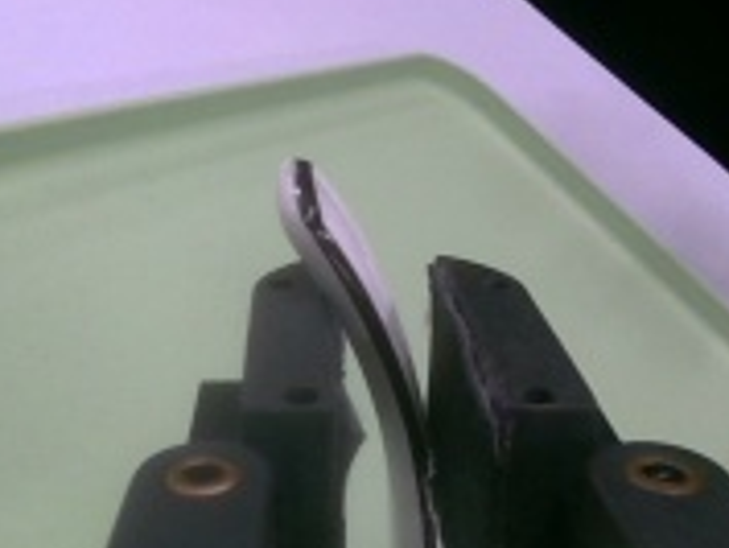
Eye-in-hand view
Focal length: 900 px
**Compute the depth of point [718, 393] in camera coordinates. Give it in cm. Answer in a sentence.**
From the lens, point [718, 393] is about 34.3 centimetres away.

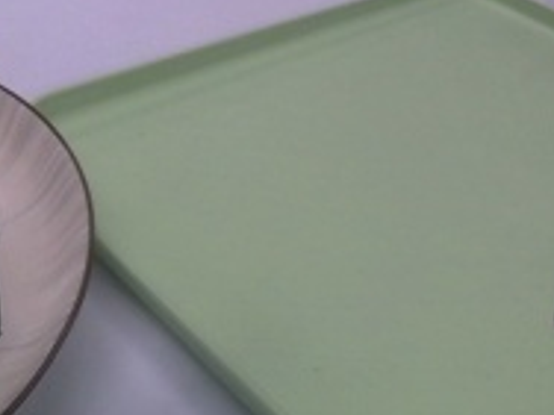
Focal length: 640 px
**Compute the depth of point [48, 307] in camera coordinates. Give it in cm. Answer in a sentence.**
From the lens, point [48, 307] is about 15.4 centimetres away.

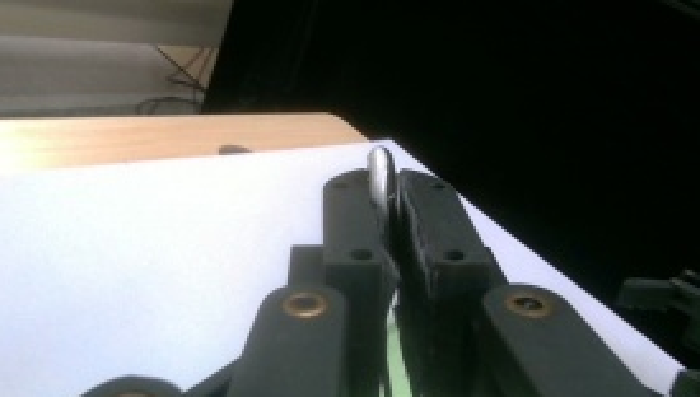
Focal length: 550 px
**Compute the depth of point [296, 77] in camera coordinates. Give it in cm. Answer in a sentence.**
From the lens, point [296, 77] is about 158.8 centimetres away.

